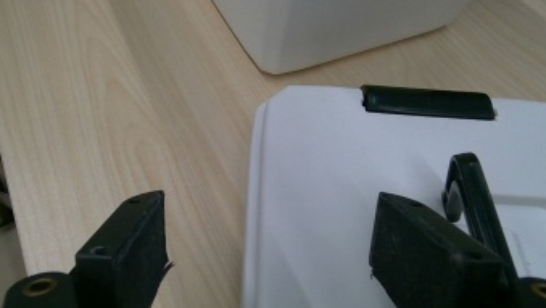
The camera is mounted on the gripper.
1. Give the true size of the black latch along its longest axis. Report lengths in millimeters.
68 millimetres
